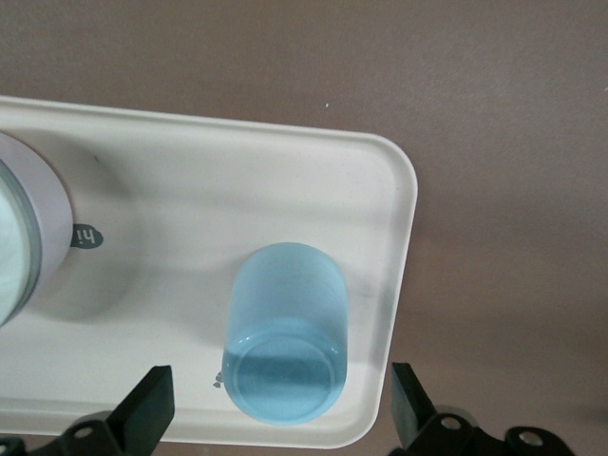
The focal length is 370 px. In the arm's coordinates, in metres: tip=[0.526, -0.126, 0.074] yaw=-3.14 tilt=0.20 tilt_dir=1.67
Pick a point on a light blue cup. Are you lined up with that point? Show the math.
Light blue cup: pixel (283, 366)
Where the gripper would land: (283, 371)
Error right in the picture ≈ 0.000 m
Error up in the picture ≈ 0.009 m
Picture right, in the arm's axes = (cos(yaw), sin(yaw)) = (cos(-3.14), sin(-3.14)) = (-1.000, -0.002)
Picture up, in the arm's axes = (-sin(yaw), cos(yaw)) = (0.002, -1.000)
Move = error right · picture right + error up · picture up = 0.000 · (-1.000, -0.002) + 0.009 · (0.002, -1.000) = (0.000, -0.009) m
New position = tip + move = (0.526, -0.126) + (0.000, -0.009) = (0.526, -0.135) m
Length of the move = √(0.000² + (-0.009)²) = 0.009 m
Lined up (within 0.02 m)? 0.009 < 0.02, so yes
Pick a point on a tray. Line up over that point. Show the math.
Tray: pixel (178, 195)
Where the gripper would land: (283, 371)
Error right in the picture ≈ -0.064 m
Error up in the picture ≈ 0.066 m
Picture right, in the arm's axes = (cos(yaw), sin(yaw)) = (cos(-3.14), sin(-3.14)) = (-1.000, -0.002)
Picture up, in the arm's axes = (-sin(yaw), cos(yaw)) = (0.002, -1.000)
Move = error right · picture right + error up · picture up = -0.064 · (-1.000, -0.002) + 0.066 · (0.002, -1.000) = (0.064, -0.066) m
New position = tip + move = (0.526, -0.126) + (0.064, -0.066) = (0.590, -0.192) m
Length of the move = √(0.064² + (-0.066)²) = 0.092 m
Lined up already (within 0.02 m)? 0.092 ≥ 0.02, so no
